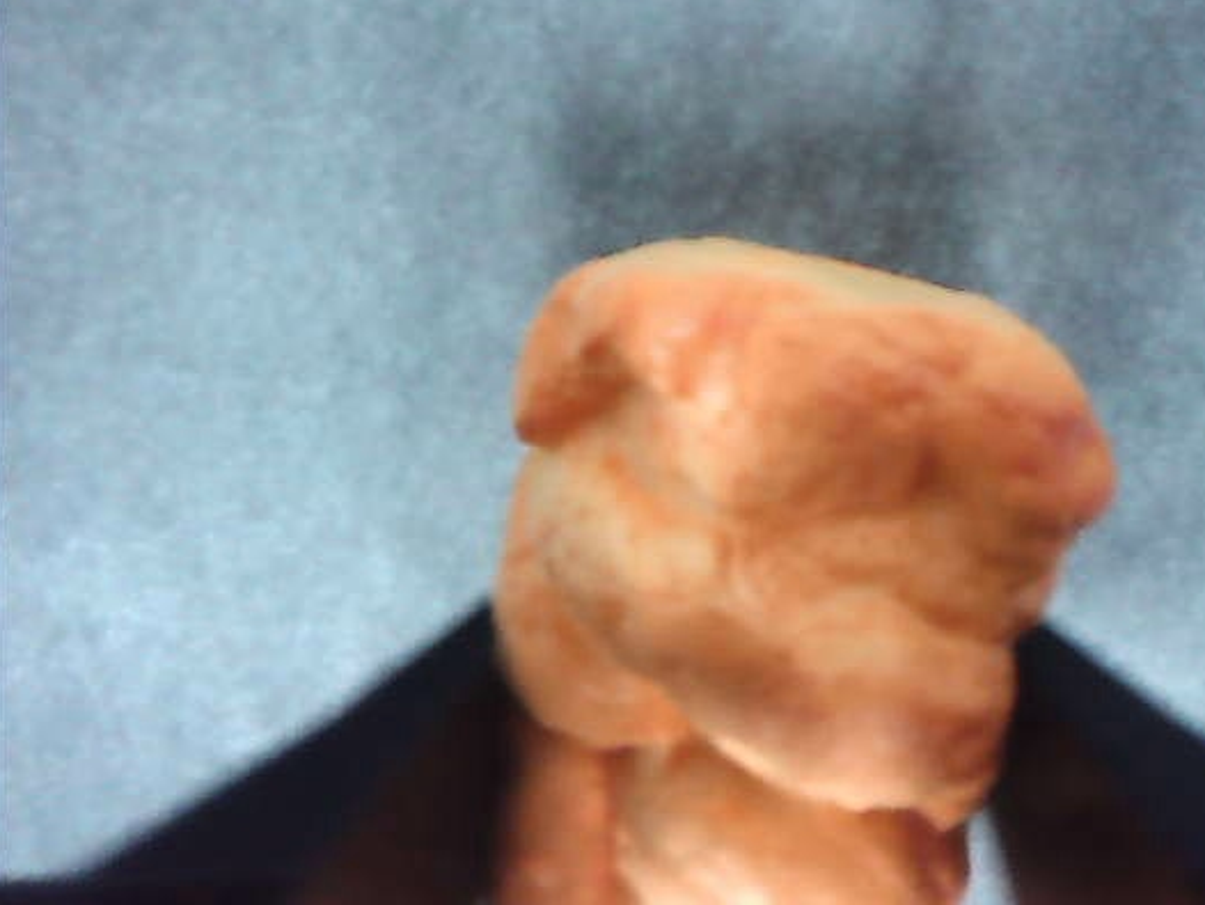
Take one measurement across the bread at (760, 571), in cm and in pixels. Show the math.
True span ≈ 4.6 cm
Edge pixels: (500, 570), (1055, 574)
Span in the image = √((1055 - 500)² + (574 - 570)²) = 555 px
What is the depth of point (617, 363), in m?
0.081
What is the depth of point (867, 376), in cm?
7.5
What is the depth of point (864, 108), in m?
0.120
